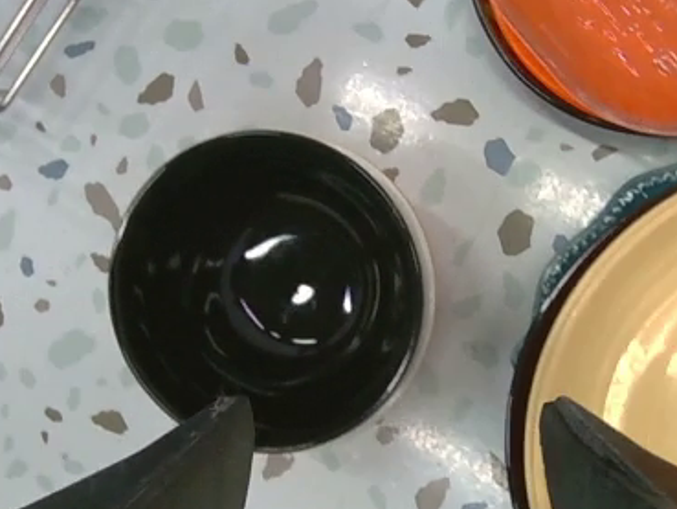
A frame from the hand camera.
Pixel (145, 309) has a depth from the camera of 27.0 cm.
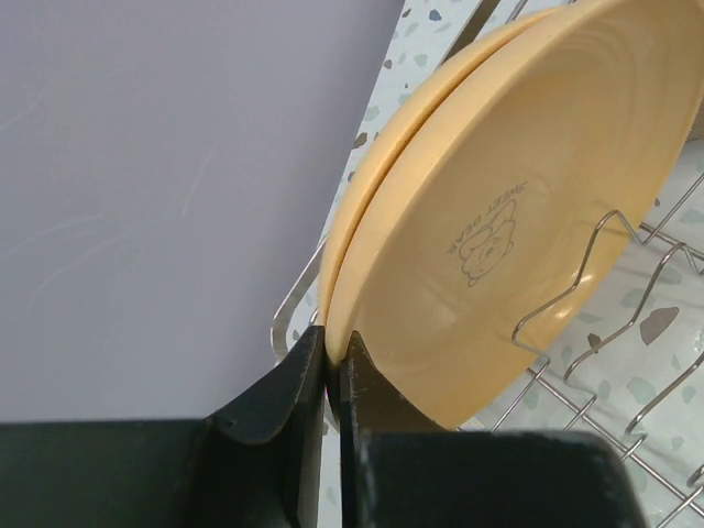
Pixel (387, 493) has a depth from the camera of 3.1 cm.
